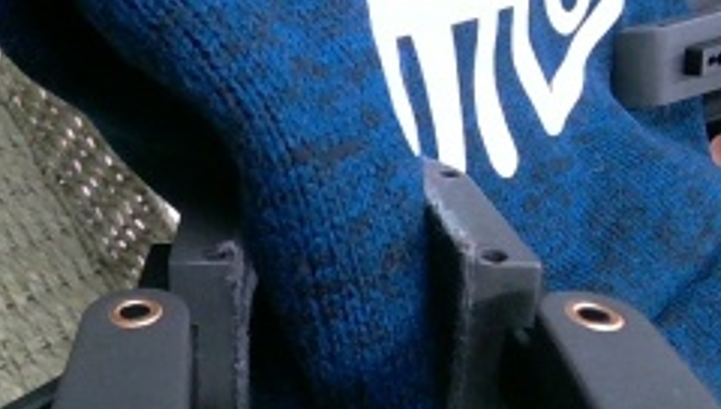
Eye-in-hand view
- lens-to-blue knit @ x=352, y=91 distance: 9 cm
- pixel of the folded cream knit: Not in frame
